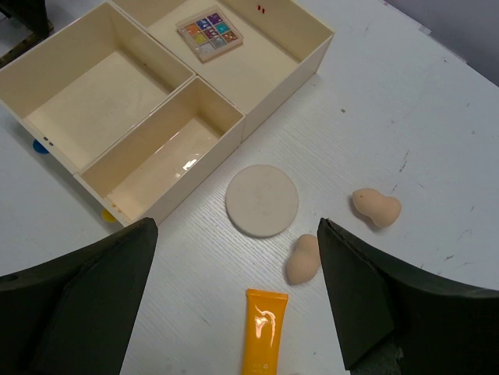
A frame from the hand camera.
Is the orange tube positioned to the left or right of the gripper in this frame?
right
